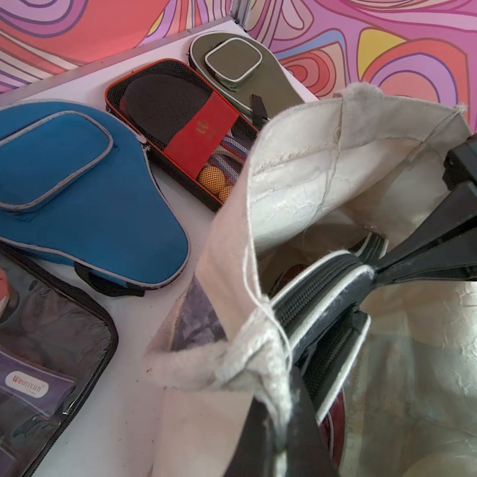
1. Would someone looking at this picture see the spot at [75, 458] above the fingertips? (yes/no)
no
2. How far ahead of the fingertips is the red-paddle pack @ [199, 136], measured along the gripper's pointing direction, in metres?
about 0.388m
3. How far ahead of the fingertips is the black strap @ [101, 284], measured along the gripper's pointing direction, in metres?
about 0.194m
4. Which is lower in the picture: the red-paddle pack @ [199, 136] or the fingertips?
the fingertips
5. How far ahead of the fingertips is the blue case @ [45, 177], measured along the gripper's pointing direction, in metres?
about 0.244m
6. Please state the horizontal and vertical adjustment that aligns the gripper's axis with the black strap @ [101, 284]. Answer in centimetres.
left 20.6cm, then down 10.3cm
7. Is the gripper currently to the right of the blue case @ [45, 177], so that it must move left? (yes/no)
yes
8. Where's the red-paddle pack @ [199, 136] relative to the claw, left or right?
left
